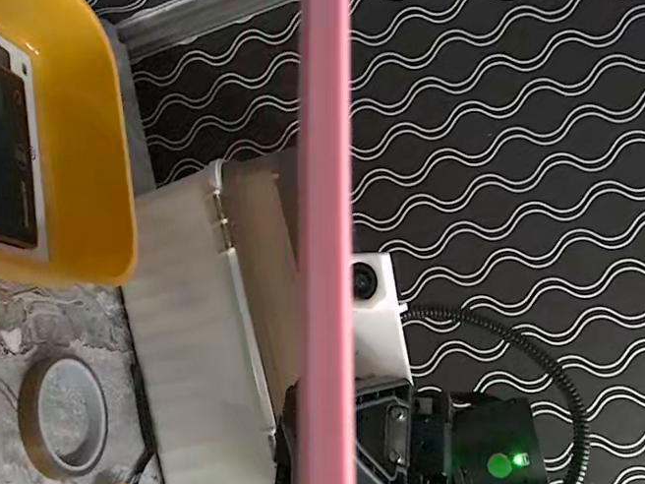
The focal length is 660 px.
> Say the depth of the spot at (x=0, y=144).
approximately 50.8 cm
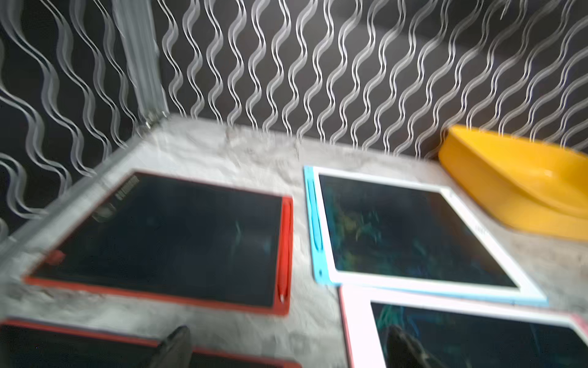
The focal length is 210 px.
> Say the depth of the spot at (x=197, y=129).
approximately 38.9 cm
